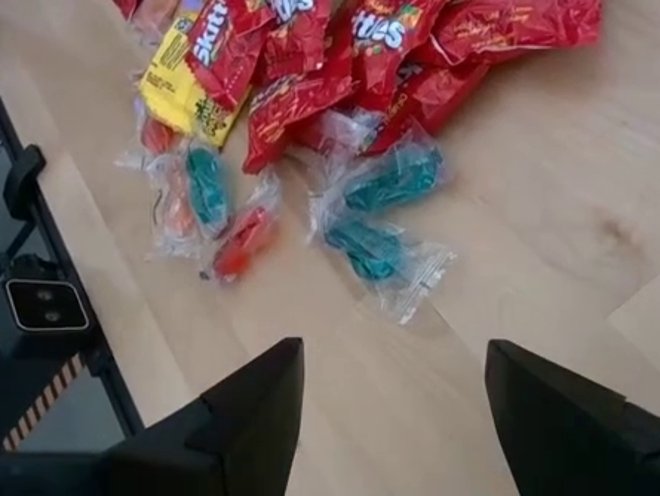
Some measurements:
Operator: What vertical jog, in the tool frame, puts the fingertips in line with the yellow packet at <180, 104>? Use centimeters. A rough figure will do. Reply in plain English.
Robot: In the gripper frame, the vertical correction needed to align with the yellow packet at <180, 104> is 5 cm up.
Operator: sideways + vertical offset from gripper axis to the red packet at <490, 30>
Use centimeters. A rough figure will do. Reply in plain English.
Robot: Correction is 5 cm to the right and 8 cm up.
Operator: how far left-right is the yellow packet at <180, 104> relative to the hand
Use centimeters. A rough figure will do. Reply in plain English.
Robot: That's 12 cm to the left.
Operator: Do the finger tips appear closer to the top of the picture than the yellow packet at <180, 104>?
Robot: No.
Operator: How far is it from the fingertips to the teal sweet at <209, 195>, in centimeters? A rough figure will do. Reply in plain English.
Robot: Around 20 cm, I'd say.
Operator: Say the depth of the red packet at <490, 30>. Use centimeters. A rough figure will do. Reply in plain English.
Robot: Depth: 20 cm.
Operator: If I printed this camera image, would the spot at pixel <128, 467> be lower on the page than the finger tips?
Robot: Yes.
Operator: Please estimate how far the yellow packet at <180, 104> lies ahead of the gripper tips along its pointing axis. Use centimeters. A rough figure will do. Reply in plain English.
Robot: I'd say 22 cm.
